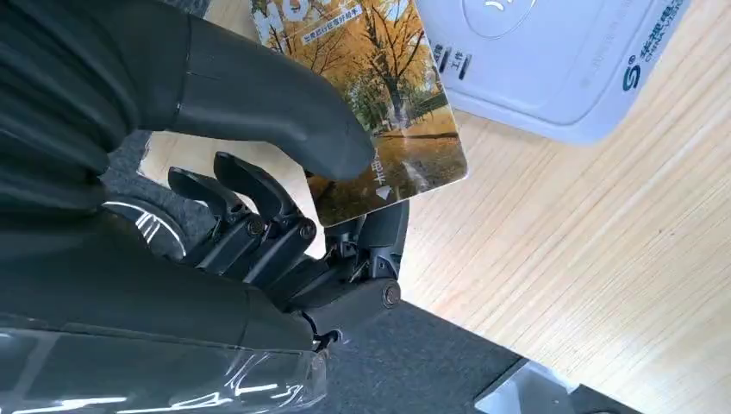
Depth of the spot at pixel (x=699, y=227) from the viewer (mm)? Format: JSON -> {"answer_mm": 218}
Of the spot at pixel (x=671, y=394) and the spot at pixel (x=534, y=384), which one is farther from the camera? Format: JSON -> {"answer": "spot at pixel (x=534, y=384)"}
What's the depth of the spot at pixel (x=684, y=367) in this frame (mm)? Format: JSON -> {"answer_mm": 282}
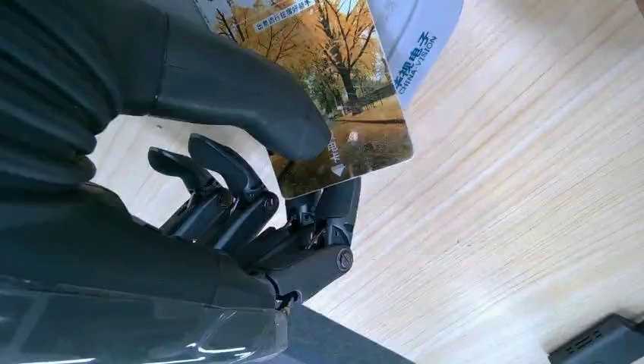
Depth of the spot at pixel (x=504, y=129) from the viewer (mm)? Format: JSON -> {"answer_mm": 155}
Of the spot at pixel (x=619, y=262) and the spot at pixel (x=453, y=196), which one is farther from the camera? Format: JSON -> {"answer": "spot at pixel (x=619, y=262)"}
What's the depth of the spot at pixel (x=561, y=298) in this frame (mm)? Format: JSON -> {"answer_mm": 226}
